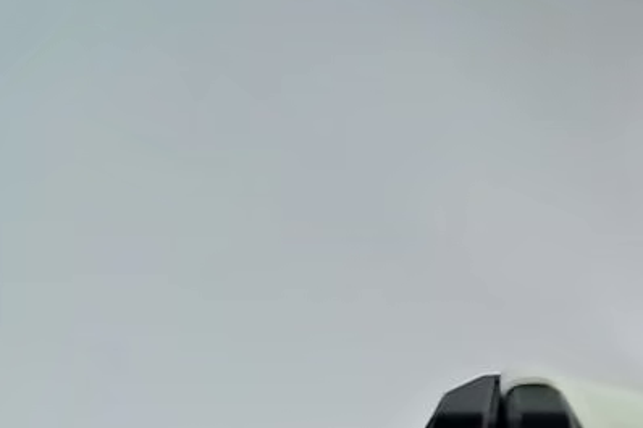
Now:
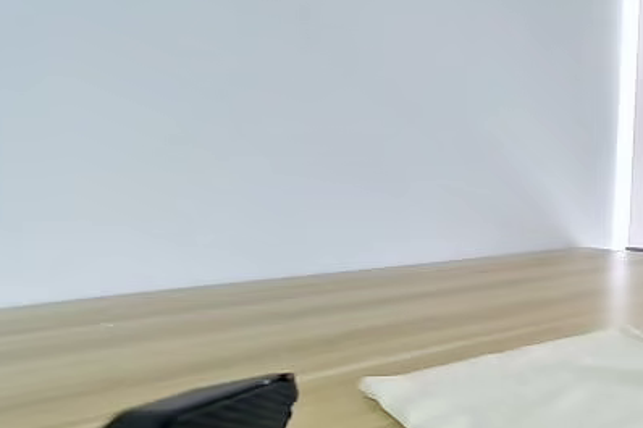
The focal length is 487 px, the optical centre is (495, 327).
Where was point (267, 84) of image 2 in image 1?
[347, 368]
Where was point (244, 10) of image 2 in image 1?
[324, 300]
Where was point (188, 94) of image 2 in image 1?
[261, 398]
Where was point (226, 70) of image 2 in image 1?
[304, 363]
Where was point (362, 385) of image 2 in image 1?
out of view
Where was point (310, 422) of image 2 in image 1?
out of view
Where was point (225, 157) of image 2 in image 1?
out of view
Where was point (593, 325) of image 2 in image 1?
out of view
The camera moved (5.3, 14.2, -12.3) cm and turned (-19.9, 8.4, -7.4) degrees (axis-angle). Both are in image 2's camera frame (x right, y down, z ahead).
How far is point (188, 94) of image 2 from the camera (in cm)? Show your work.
Same point in image 1: (261, 398)
Lens distortion: small
With the camera's turn undone = (261, 398) rotated by (19.9, -8.4, 7.4) degrees = (162, 186)
Parallax in y = 186 − 94 = 92 px
Pixels from centre = 186 − 327 = -141 px
Depth = (focal length × move down − pixels from centre × move ahead) ÷ parallax = (487 × 14.2 − (-141) × (-12.3)) ÷ 92 = (6915.4 − 1734.3) ÷ 92 = 5181.1 ÷ 92 = 56.3 cm
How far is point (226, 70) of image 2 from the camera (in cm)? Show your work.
Same point in image 1: (304, 363)
Lens distortion: small
With the camera's turn undone = (304, 363) rotated by (19.9, -8.4, 7.4) degrees = (212, 153)
Parallax in y = 153 − 70 = 83 px
Pixels from centre = 153 − 327 = -174 px
Depth = (focal length × move down − pixels from centre × move ahead) ÷ parallax = (487 × 14.2 − (-174) × (-12.3)) ÷ 83 = (6915.4 − 2140.2) ÷ 83 = 4775.2 ÷ 83 = 57.5 cm
